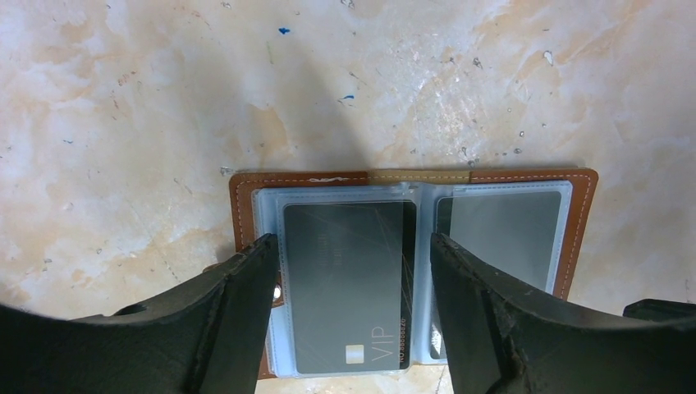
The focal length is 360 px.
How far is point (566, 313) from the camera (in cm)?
6.9
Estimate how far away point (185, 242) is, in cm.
15.5
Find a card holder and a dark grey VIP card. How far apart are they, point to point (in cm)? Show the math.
Card holder: pixel (354, 323), depth ~ 16.0 cm
Dark grey VIP card: pixel (349, 240), depth ~ 14.7 cm
Offset in the image plane ~ 3.9 cm
Depth offset = 16.0 - 14.7 = 1.3 cm
Straight-line distance = sqrt(offset in the image plane**2 + depth offset**2) = sqrt(3.9**2 + 1.3**2) = 4.1 cm
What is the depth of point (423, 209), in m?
0.15
